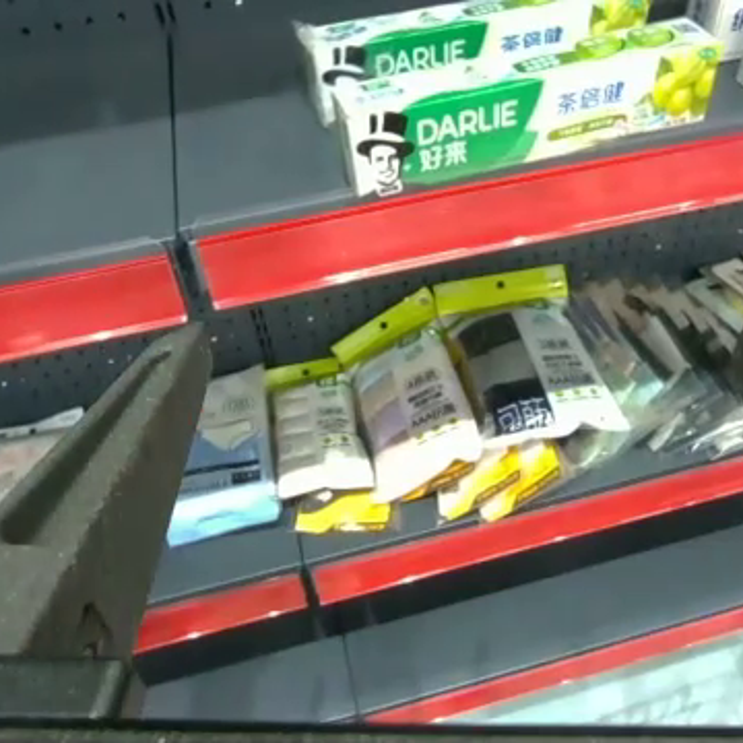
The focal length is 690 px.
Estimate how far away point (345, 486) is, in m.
0.710
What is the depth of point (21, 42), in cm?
54.6
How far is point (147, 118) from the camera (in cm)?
47.2
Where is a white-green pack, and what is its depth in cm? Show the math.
Position in the image: (453, 122)
Edge pixels: (525, 60), (544, 157)
Span in pixels = √((544 − 525)² + (157 − 60)²) = 99 px
Actual span ≈ 5.4 cm
Distance from the camera = focal length × actual span / span in pixels = 690 × 5.4 / 99 = 37.6 cm
